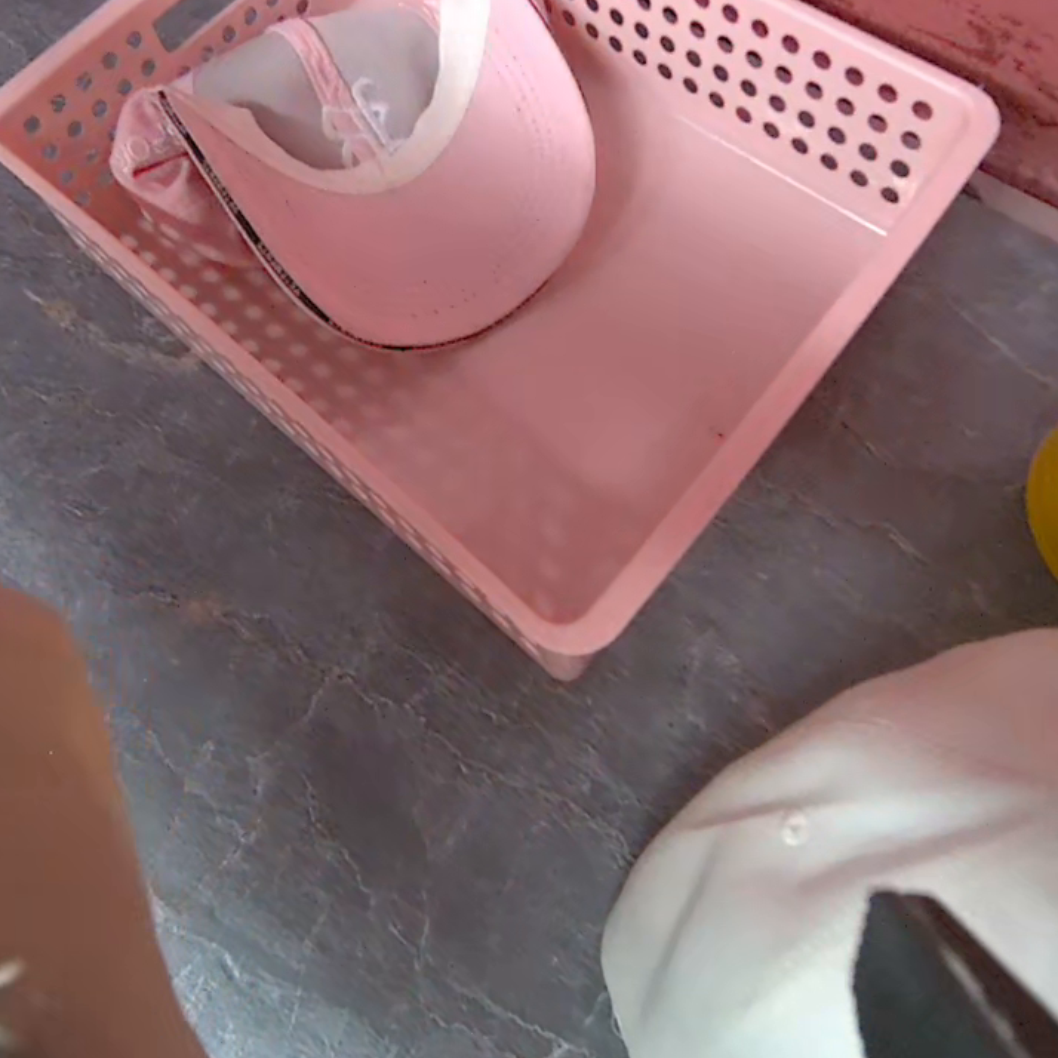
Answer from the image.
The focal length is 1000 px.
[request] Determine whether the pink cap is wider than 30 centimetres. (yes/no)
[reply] No.
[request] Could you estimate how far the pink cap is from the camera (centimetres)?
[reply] 45.4
